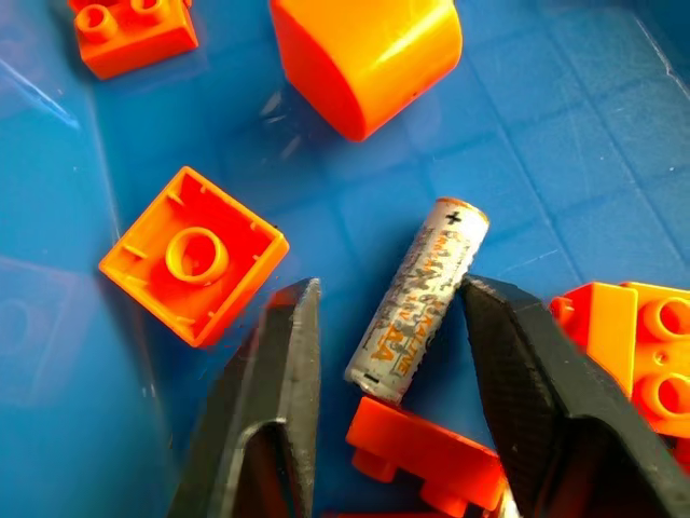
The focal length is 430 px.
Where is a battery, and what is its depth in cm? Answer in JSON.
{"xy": [411, 312], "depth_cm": 9.3}
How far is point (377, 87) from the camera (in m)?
0.090
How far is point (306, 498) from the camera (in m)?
0.072
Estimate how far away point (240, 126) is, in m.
0.119
